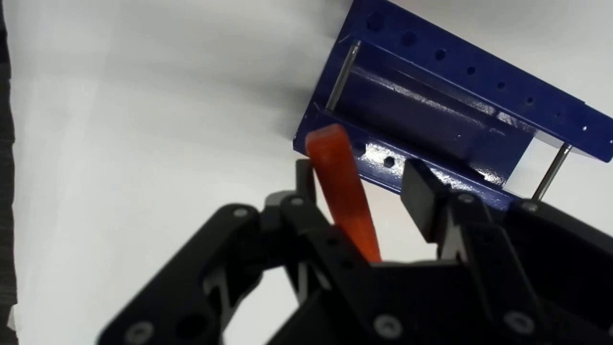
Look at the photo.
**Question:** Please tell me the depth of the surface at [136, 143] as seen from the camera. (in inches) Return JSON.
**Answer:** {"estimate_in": 12.1}

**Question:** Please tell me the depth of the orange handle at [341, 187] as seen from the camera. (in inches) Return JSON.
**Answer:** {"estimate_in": 6.5}

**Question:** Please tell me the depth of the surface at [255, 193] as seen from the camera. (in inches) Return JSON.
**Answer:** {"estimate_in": 12.3}

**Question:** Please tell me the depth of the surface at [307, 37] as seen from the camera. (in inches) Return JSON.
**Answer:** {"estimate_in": 11.3}

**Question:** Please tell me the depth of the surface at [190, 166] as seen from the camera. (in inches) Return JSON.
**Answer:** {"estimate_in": 12.3}

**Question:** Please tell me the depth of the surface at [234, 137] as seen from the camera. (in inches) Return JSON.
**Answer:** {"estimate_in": 12.0}

